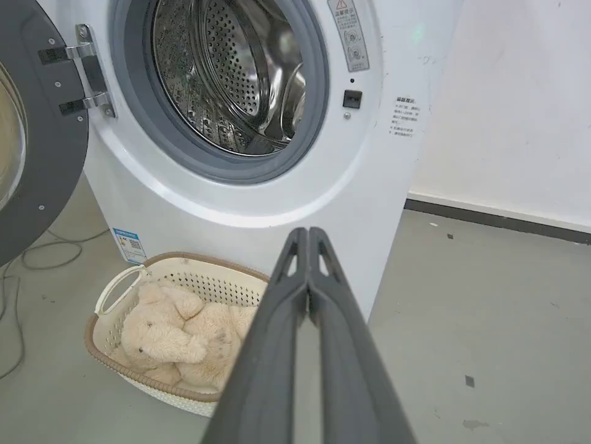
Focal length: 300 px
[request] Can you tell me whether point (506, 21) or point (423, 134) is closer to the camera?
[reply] Point (423, 134).
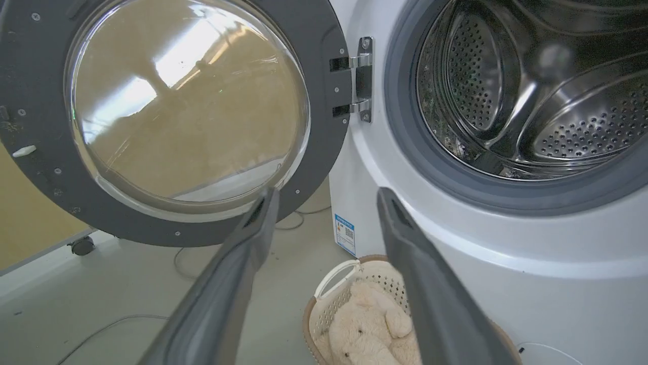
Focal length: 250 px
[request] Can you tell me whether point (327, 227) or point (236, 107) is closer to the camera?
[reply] Point (236, 107).
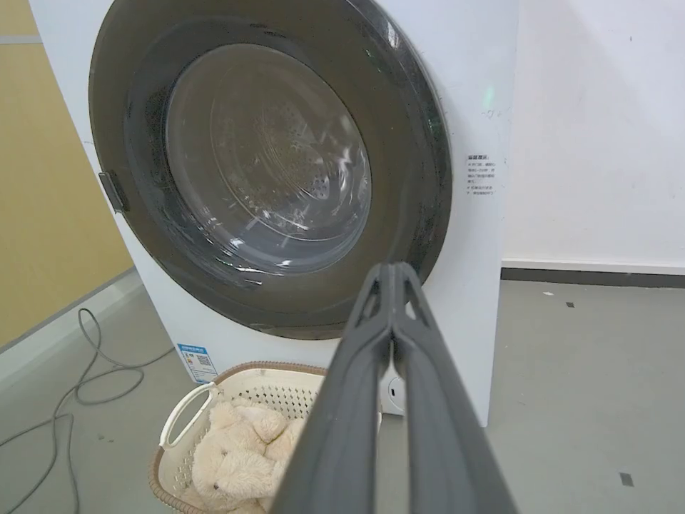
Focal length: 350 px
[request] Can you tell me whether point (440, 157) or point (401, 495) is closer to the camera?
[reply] Point (440, 157).
